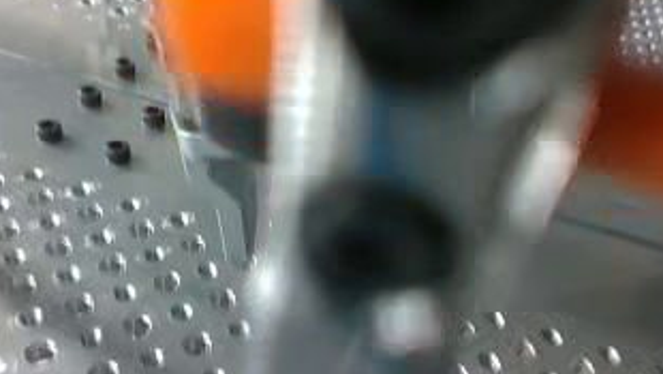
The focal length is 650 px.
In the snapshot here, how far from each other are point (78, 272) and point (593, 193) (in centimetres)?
22.0

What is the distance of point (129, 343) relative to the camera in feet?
0.643

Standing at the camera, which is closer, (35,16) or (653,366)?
(653,366)

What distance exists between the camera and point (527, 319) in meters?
0.232

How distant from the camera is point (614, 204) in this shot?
0.962 feet

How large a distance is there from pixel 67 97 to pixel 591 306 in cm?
23.5

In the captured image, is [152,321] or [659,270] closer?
[152,321]

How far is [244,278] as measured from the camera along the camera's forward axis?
22.5 cm

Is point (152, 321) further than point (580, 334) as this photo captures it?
No

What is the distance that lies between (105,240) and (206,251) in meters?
0.035

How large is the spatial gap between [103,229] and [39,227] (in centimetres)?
2.1

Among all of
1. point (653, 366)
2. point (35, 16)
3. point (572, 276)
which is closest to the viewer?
point (653, 366)

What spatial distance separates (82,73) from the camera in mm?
307

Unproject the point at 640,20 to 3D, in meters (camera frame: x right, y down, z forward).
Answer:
(0.215, -0.116, 0.464)

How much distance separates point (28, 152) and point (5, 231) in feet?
0.144

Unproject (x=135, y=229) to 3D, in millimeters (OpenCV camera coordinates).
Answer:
(-71, 16, 236)

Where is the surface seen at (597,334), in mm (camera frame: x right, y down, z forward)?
(95, 53, 232)

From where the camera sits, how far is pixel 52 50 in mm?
318

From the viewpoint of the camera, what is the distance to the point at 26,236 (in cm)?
22.3

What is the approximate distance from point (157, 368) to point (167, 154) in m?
0.106

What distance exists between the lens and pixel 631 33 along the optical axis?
446 millimetres

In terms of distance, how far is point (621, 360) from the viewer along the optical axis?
0.224 metres

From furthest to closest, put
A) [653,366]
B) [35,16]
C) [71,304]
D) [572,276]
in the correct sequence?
[35,16] > [572,276] > [653,366] > [71,304]
